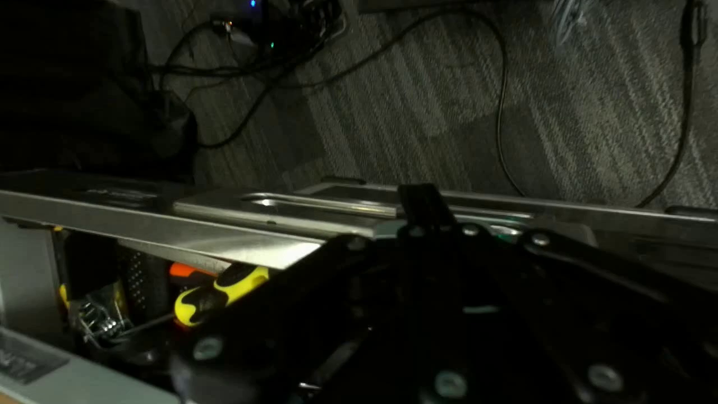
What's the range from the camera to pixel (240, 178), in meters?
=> Around 1.41 m.
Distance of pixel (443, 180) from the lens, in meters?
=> About 1.13 m from the camera.
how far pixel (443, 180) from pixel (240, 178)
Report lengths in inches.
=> It's about 28 in.
